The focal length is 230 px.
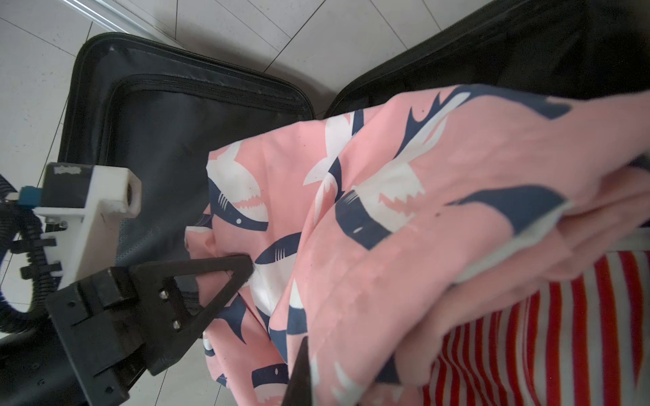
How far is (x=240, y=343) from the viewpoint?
0.185 metres

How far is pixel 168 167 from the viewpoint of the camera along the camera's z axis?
1.170 ft

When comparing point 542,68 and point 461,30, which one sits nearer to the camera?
point 542,68

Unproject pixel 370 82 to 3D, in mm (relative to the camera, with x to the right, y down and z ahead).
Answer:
(71, -157, 283)

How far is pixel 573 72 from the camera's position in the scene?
15.9 cm

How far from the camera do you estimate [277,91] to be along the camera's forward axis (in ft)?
1.196

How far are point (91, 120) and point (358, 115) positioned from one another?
38.9 centimetres

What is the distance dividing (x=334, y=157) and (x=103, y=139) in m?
0.365

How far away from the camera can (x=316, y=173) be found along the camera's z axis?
0.603ft

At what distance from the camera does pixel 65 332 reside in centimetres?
12.4

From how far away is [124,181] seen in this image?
0.171m

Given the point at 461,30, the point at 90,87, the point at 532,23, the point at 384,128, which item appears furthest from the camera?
the point at 90,87

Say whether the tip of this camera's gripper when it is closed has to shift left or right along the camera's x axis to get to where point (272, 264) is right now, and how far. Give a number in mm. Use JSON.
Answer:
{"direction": "left", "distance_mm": 32}

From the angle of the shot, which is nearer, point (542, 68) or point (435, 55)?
point (542, 68)

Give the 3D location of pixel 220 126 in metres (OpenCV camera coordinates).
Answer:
(-0.148, -0.135, 0.361)

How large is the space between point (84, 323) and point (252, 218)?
11.3 cm

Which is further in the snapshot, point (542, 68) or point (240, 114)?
point (240, 114)

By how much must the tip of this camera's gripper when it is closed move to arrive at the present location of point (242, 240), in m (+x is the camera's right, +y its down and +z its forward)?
(-0.058, -0.033, 0.096)

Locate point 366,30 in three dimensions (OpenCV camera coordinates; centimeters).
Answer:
(5.8, -19.0, 24.6)

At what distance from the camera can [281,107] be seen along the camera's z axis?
36.9cm

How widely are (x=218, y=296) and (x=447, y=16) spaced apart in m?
0.296

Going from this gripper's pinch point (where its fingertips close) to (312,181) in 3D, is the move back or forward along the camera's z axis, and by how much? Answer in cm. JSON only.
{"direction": "forward", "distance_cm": 9.0}

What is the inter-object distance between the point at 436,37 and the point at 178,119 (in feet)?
1.155

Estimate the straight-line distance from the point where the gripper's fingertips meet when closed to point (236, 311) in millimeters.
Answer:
120

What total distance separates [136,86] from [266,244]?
0.332m

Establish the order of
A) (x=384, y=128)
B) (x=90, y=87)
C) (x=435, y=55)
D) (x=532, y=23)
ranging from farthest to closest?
(x=90, y=87) > (x=435, y=55) > (x=532, y=23) > (x=384, y=128)

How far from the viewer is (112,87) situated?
0.326 meters
